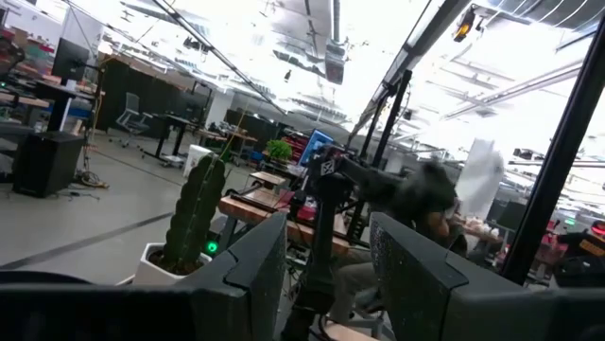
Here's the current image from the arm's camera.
1. From the camera's point of view, is the spot at (96, 270) or the spot at (452, 105) farther away?
the spot at (452, 105)
2. From the camera's point of view, is the spot at (180, 134) or the spot at (168, 198) farther away?
the spot at (180, 134)
3. From the camera's point of view, is the spot at (432, 316) or the spot at (449, 113) farther away?
the spot at (449, 113)
4. need distance the spot at (96, 270) to the spot at (432, 316)
No need to be exact.
2.6 m
5. Distance, the spot at (180, 134) to the spot at (449, 113)? No need to be exact.
4.8 m
